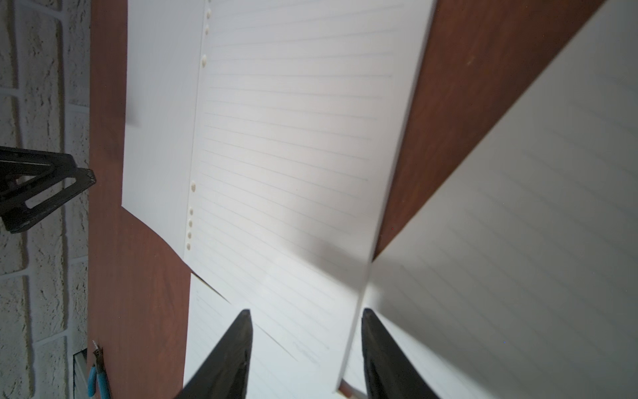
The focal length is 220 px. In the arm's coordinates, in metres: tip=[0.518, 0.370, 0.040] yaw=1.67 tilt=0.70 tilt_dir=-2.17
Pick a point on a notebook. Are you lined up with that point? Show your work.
Notebook: pixel (293, 138)
Going straight down, the gripper lands at: (336, 304)
Error right in the image ≈ -0.024 m
Error up in the image ≈ 0.079 m
Image right, in the arm's axes = (cos(yaw), sin(yaw)) = (cos(1.67), sin(1.67)) = (-0.099, 0.995)
Image up, in the arm's axes = (-sin(yaw), cos(yaw)) = (-0.995, -0.099)
Move = error right · image right + error up · image up = -0.024 · (-0.099, 0.995) + 0.079 · (-0.995, -0.099) = (-0.076, -0.032) m
Goal = tip + move = (0.518, 0.370) + (-0.076, -0.032) = (0.442, 0.338) m
Length of the move = √((-0.076)² + (-0.032)²) = 0.082 m
Lined up (within 0.02 m)? 0.082 ≥ 0.02, so no
